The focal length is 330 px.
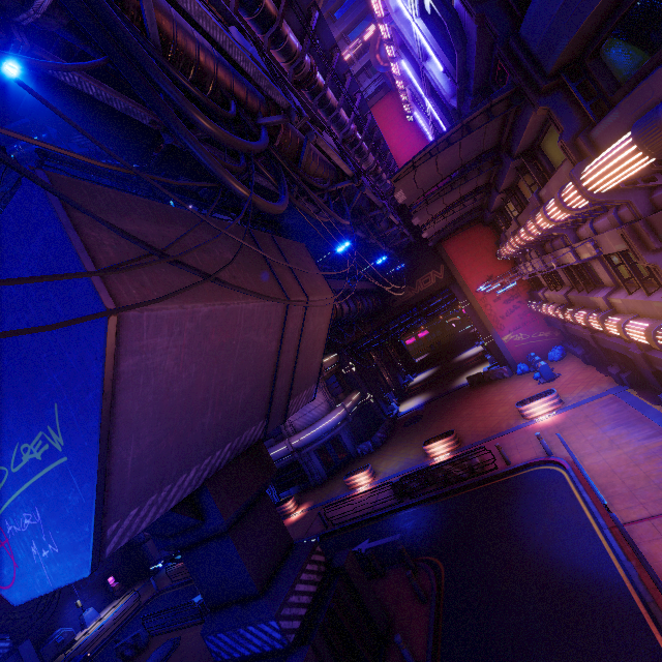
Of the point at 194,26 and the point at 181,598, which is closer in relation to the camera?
the point at 194,26

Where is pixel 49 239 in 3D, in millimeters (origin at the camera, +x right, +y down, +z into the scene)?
(-4494, -1460, 5277)

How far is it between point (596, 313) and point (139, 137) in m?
19.1

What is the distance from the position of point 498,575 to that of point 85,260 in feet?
46.1

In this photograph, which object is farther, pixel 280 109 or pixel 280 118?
pixel 280 109

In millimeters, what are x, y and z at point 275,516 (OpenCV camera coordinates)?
(-1767, 5929, 10570)

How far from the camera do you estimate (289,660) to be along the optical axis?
811cm

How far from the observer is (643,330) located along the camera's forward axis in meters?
9.83

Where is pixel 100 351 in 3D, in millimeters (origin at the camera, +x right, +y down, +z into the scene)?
(-3588, 314, 5160)

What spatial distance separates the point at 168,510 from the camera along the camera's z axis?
25.2 feet

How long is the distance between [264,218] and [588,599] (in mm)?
27504

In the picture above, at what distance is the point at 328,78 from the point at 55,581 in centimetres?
1650

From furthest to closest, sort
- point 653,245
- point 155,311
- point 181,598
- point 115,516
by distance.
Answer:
point 181,598 → point 653,245 → point 115,516 → point 155,311

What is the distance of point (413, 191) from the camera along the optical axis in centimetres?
1303

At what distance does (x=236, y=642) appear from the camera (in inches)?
355

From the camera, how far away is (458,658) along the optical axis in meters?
9.00

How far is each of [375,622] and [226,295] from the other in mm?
11096

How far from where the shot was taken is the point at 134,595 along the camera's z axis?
27.4m

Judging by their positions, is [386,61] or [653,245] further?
[386,61]

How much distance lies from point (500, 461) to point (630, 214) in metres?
12.3

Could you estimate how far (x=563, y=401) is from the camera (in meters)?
18.2

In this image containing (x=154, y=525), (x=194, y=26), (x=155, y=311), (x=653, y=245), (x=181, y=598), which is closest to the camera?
(x=155, y=311)

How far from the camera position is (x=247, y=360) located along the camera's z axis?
914 cm
